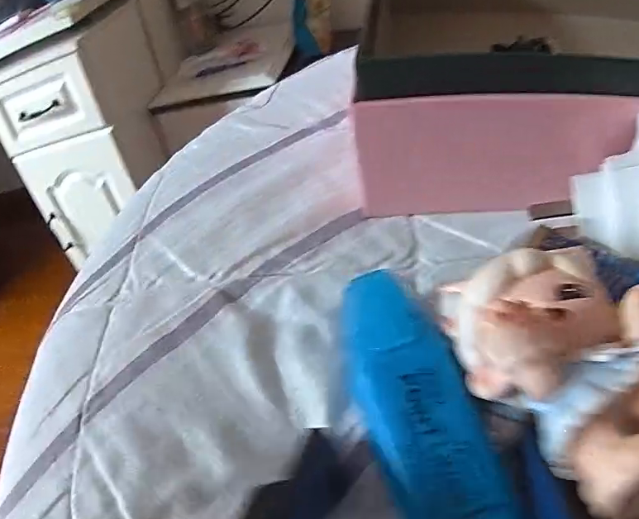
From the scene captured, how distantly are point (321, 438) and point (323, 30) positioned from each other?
1176mm

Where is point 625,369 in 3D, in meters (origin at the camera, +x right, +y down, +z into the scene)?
(0.058, 0.020, 0.083)

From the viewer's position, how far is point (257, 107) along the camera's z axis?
0.871 ft

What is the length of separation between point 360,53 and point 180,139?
3.382 ft

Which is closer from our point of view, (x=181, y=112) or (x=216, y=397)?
(x=216, y=397)

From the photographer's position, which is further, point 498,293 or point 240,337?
point 240,337

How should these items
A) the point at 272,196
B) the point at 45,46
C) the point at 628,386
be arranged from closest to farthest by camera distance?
1. the point at 628,386
2. the point at 272,196
3. the point at 45,46

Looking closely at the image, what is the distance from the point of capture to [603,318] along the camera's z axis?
9.3 centimetres

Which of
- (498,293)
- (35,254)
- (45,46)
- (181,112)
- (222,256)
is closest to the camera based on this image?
(498,293)

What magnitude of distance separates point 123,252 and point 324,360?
104 millimetres

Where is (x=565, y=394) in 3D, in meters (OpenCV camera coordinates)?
(0.046, 0.026, 0.086)

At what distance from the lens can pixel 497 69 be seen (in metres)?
0.141

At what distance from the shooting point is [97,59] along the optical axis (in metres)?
0.862

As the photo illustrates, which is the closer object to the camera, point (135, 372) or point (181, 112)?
point (135, 372)

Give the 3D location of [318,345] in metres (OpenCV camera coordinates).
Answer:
(0.000, 0.024, 0.142)

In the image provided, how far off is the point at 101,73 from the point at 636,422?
1.020 m

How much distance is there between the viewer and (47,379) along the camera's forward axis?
0.512ft

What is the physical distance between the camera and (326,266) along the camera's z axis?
0.164 m

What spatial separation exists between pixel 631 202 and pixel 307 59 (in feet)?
3.601

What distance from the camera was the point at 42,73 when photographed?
83.0 centimetres

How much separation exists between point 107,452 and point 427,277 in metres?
0.109

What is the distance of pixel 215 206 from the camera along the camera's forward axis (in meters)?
0.200

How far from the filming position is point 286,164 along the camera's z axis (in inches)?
8.41
